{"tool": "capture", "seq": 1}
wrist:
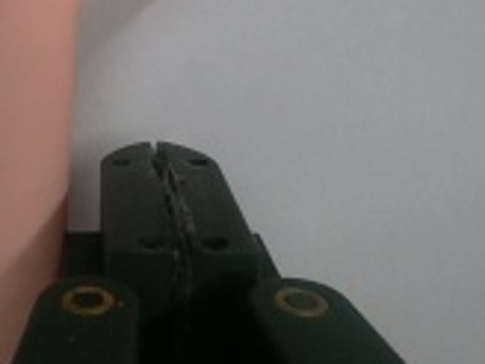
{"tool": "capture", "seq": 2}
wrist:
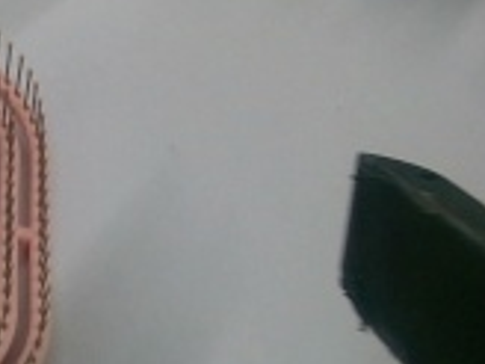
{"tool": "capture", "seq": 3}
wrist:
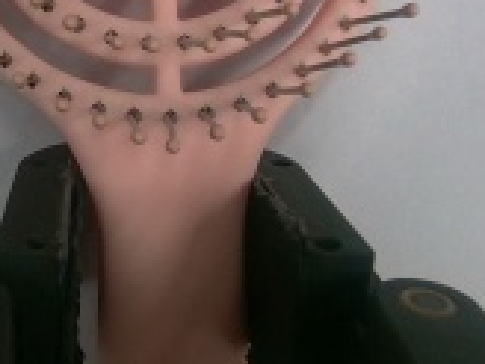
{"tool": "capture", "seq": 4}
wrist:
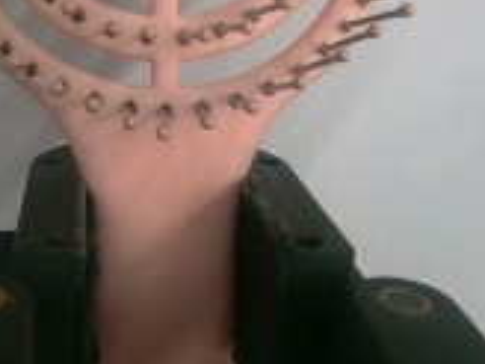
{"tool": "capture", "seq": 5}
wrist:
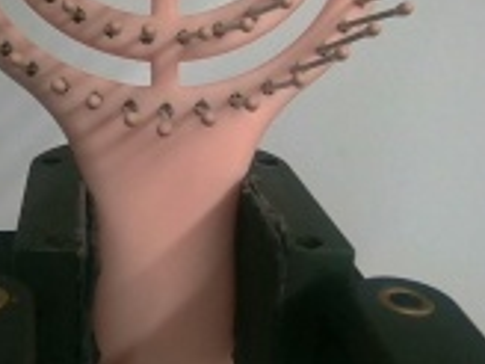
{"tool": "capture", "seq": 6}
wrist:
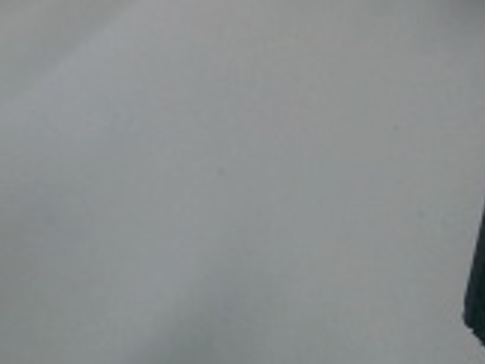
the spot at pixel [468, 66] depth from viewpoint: 29.2 centimeters.
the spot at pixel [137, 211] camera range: 20.2 centimeters.
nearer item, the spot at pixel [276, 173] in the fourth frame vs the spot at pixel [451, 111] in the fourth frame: The spot at pixel [276, 173] in the fourth frame.
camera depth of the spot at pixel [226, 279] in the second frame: 20.7 centimeters.
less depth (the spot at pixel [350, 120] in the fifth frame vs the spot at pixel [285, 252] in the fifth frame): The spot at pixel [285, 252] in the fifth frame.
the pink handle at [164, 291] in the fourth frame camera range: 9.1 centimeters.
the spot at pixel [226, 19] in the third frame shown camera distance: 8.0 centimeters.
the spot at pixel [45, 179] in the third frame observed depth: 8.1 centimeters.
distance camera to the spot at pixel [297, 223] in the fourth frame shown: 8.4 centimeters.
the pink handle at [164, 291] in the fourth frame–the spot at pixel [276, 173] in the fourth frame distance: 2.4 centimeters.
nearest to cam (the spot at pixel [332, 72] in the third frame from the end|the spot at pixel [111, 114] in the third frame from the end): The spot at pixel [111, 114] in the third frame from the end.
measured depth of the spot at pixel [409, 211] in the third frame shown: 12.1 centimeters.
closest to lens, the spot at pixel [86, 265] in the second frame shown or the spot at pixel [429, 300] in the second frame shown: The spot at pixel [429, 300] in the second frame shown.
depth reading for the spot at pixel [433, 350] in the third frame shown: 6.7 centimeters.
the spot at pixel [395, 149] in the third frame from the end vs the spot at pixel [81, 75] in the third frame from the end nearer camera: The spot at pixel [81, 75] in the third frame from the end.
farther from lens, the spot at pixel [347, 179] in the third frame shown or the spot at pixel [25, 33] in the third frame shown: The spot at pixel [347, 179] in the third frame shown.
